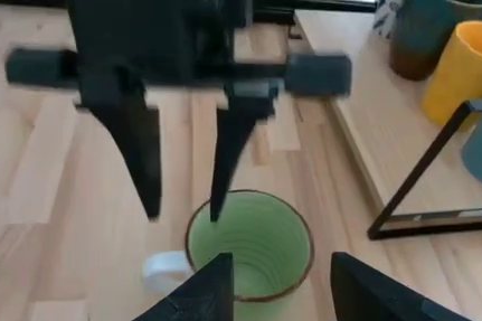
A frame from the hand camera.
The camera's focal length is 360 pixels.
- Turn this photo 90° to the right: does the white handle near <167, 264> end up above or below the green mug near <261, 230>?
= above
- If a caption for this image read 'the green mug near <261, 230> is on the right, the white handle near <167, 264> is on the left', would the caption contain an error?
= no
